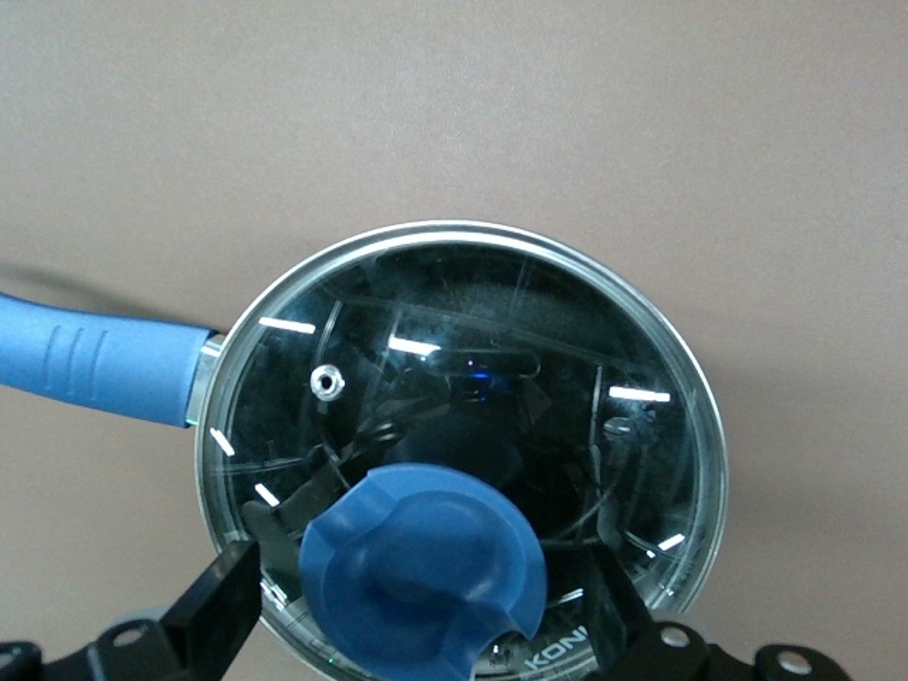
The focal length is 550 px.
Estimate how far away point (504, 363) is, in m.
0.18
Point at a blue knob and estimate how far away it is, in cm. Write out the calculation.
Position in the image: (423, 566)
Opposite edges: (361, 481), (478, 656)
Size in the image = sqrt((478 - 361)^2 + (656 - 481)^2) = 211 px
Actual size: about 5.2 cm
Depth = focal length * actual size / size in the image = 550 * 5.2 / 211 = 13.6 cm
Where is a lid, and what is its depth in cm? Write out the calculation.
Position in the image: (474, 348)
Opposite edges: (199, 450), (724, 450)
Size in the image = 724 - 199 = 525 px
Actual size: about 17.2 cm
Depth = focal length * actual size / size in the image = 550 * 17.2 / 525 = 18.0 cm
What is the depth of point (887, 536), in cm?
25.4
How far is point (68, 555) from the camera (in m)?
0.31
